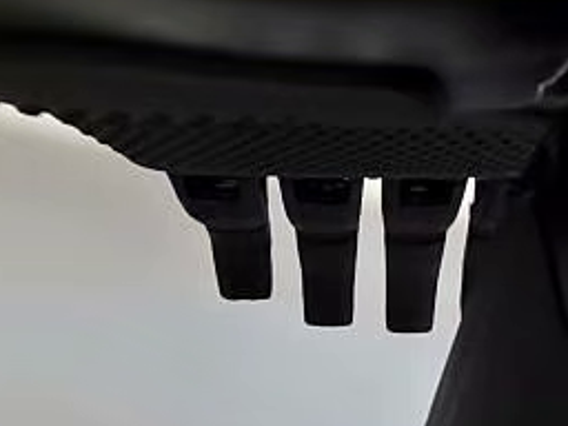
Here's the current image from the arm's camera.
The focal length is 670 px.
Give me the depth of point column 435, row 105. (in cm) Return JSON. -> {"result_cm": 6.5}
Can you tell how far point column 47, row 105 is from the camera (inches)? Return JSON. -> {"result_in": 2.8}
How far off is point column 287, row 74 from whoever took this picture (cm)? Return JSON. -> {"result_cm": 6.5}
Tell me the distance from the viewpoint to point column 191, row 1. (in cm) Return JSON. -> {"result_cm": 5.8}
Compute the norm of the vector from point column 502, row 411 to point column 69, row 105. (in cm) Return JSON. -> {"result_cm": 5.2}
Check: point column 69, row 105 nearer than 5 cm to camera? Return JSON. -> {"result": false}
